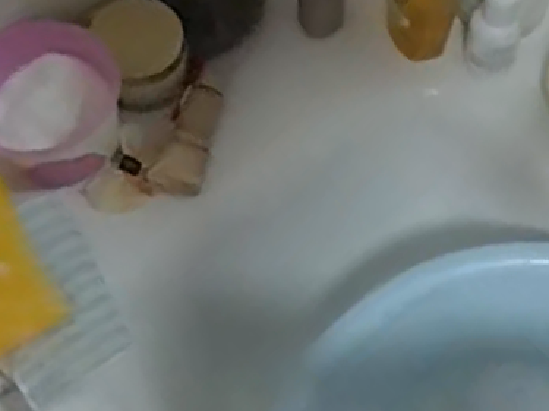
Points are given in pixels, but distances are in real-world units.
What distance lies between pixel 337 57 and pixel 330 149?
0.063m

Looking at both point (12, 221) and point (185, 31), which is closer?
point (12, 221)

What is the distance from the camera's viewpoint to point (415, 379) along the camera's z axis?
55.8 centimetres

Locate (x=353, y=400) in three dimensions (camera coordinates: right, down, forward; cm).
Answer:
(4.9, 12.0, 53.6)

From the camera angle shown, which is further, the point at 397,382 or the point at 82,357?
the point at 397,382

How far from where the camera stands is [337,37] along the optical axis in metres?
0.584

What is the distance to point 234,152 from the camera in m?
0.562

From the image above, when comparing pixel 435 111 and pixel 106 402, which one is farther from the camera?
pixel 435 111

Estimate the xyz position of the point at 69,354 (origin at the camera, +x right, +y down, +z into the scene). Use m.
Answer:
(-0.110, 0.081, 0.488)

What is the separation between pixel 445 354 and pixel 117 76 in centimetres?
26.9

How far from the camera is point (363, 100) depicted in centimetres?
58.3

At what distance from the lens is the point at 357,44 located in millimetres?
586

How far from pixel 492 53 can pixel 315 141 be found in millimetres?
130

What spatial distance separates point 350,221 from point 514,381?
0.154 m

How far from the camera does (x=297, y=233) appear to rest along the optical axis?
58.6cm

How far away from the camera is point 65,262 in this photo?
509mm

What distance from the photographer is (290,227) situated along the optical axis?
1.909ft

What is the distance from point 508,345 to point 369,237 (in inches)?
4.75

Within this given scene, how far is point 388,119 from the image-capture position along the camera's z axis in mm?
587

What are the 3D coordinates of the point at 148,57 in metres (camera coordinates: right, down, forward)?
(-0.076, -0.091, 0.540)

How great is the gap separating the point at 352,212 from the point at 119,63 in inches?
7.30
